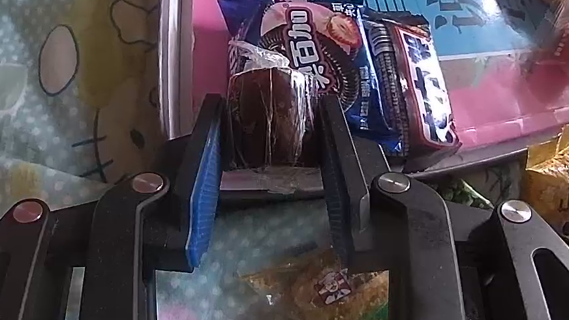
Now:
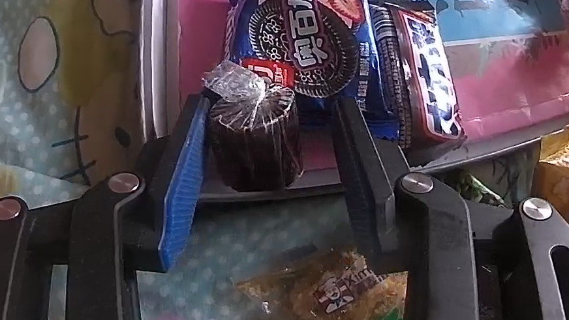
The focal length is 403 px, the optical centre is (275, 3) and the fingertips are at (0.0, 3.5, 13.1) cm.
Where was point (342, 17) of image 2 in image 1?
[341, 44]
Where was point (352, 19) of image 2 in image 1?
[350, 44]
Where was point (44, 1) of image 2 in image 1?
[63, 10]
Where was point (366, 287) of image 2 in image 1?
[363, 281]
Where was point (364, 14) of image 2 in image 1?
[361, 38]
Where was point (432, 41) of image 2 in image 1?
[428, 55]
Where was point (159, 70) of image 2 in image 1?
[174, 76]
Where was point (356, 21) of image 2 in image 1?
[354, 46]
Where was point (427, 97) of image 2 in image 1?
[423, 107]
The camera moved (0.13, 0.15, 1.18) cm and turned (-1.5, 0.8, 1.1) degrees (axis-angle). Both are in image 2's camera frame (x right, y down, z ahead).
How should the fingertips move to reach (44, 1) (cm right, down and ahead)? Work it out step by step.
In image 1: (63, 10)
Lens distortion: too large to triangulate
Depth by eye ≈ 15.9 cm
Right of the camera ≈ -10.3 cm
Down from the camera ≈ -0.1 cm
Offset = (right, down, depth) - fingertips = (-10.3, -0.1, 15.9) - (0.0, 3.5, 13.1) = (-10.3, -3.6, 2.8) cm
Would the fingertips close on that exact spot? no
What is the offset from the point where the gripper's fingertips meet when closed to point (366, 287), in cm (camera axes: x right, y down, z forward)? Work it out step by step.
In image 1: (363, 281)
Lens distortion: too large to triangulate
Depth by eye ≈ 9.5 cm
Right of the camera ≈ 2.7 cm
Down from the camera ≈ 8.4 cm
Offset = (right, down, depth) - fingertips = (2.7, 8.4, 9.5) - (0.0, 3.5, 13.1) = (2.7, 4.9, -3.6) cm
Would the fingertips close on that exact spot? no
